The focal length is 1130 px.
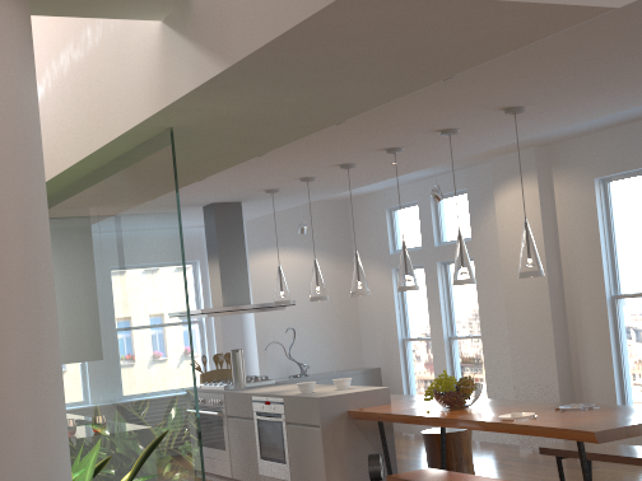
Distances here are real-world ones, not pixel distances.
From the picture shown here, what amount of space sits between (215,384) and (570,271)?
11.0ft

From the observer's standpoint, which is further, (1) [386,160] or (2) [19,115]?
(1) [386,160]

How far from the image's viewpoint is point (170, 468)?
4935mm

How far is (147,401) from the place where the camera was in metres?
5.18

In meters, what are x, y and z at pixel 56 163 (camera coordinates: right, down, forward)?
(-1.30, -0.38, 5.78)

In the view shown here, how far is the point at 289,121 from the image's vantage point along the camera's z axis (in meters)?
4.76

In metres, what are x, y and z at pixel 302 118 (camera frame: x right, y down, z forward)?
(-0.07, -0.50, 4.72)

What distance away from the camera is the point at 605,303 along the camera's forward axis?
9241 mm

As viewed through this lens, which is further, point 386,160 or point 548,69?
point 386,160

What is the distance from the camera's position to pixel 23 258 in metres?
3.59

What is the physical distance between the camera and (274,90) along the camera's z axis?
4079 mm

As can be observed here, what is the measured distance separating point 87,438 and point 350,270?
24.0 feet

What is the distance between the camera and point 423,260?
1189 centimetres

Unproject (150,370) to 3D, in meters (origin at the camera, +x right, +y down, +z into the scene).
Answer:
(-0.75, 0.58, 5.09)

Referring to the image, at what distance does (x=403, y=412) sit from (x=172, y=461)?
10.1 feet

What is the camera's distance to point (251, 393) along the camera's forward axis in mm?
9421

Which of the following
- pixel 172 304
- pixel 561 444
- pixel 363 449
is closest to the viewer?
pixel 172 304

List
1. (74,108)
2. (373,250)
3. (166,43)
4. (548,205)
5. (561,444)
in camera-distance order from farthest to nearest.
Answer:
1. (373,250)
2. (548,205)
3. (561,444)
4. (74,108)
5. (166,43)

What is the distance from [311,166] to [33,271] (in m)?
4.87

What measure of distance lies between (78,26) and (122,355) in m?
1.54

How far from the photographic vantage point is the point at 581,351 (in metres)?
9.57

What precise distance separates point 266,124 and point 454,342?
7160 mm

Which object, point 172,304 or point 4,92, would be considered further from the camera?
point 172,304
